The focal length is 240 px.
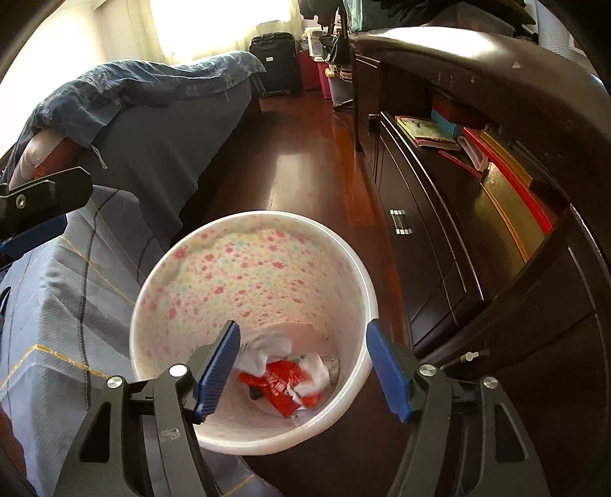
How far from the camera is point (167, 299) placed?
0.738ft

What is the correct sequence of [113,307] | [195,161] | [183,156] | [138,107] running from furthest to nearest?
[195,161] → [183,156] → [138,107] → [113,307]

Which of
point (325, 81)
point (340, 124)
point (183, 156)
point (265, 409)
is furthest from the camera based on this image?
point (325, 81)

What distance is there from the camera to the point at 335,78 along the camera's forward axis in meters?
1.334

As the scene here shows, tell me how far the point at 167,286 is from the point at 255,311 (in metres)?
0.180

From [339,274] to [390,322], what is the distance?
450 millimetres

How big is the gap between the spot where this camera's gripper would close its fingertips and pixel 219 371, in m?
0.060

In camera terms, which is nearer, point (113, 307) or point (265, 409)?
point (113, 307)

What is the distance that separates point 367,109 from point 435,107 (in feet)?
1.048

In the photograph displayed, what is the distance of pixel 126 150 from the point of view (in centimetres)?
43.4

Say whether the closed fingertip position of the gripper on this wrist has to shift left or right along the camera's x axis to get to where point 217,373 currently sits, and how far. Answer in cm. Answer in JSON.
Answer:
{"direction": "left", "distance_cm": 3.3}

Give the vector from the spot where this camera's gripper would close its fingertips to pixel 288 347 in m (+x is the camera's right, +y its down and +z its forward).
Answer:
(-0.024, 0.108, 0.250)

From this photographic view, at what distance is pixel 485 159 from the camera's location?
0.325 m

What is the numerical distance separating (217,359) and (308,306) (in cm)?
28.2

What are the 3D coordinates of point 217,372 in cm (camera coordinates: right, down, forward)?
(-3.2, 4.2, 7.9)

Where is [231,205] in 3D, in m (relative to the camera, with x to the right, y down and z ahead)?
(-0.306, -0.252, 0.975)

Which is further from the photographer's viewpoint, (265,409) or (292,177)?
(292,177)

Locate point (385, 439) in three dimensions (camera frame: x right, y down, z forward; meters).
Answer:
(0.189, 0.400, 0.393)

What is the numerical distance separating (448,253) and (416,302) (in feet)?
0.589

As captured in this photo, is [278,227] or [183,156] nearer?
[278,227]

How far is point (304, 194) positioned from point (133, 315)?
0.873 meters

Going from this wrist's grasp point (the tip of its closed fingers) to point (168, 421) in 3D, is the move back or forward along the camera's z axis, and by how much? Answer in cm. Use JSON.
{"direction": "back", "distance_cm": 8.3}

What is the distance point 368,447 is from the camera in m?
0.387

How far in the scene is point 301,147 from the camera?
1.223 m

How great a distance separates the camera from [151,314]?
0.200 m

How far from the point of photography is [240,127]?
132.5cm

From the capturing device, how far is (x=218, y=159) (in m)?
1.097
